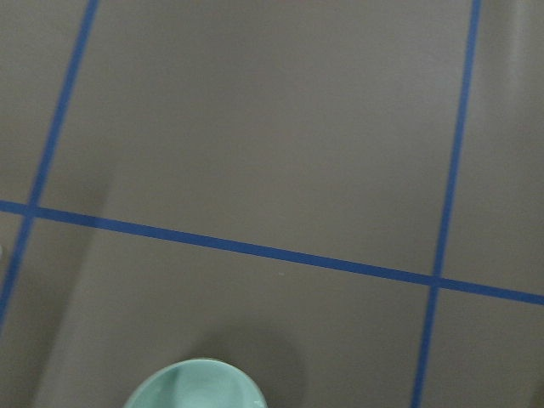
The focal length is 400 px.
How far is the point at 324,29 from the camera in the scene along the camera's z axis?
1.296ft

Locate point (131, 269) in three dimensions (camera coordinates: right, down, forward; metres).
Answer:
(-0.124, 0.056, 0.347)

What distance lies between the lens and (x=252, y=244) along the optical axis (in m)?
0.368

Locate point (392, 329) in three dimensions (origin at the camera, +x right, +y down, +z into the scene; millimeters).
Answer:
(118, 122, 390)

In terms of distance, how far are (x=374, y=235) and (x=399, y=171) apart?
0.231 feet

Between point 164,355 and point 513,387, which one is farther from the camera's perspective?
point 513,387

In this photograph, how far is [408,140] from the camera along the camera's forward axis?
404 millimetres

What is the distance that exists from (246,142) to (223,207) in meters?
0.066

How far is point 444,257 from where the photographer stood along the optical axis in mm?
405

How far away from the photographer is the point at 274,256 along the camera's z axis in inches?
14.62

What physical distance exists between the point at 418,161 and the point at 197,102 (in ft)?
0.748

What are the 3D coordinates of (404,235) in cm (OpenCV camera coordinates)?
(13.2, 3.0, 39.8)

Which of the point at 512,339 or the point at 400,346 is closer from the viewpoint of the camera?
the point at 400,346

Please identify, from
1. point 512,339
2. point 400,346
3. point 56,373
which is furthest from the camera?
point 512,339

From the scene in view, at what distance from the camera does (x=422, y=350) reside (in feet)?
1.297

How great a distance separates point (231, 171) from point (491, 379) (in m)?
0.343

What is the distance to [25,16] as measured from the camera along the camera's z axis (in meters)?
0.344

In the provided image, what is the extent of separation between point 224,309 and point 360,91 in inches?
9.88

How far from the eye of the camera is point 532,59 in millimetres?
439

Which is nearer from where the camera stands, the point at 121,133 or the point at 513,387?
the point at 121,133

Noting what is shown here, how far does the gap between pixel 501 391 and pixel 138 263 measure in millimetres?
389

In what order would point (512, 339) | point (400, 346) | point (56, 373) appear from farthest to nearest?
1. point (512, 339)
2. point (400, 346)
3. point (56, 373)

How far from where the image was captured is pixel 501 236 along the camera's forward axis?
1.375ft
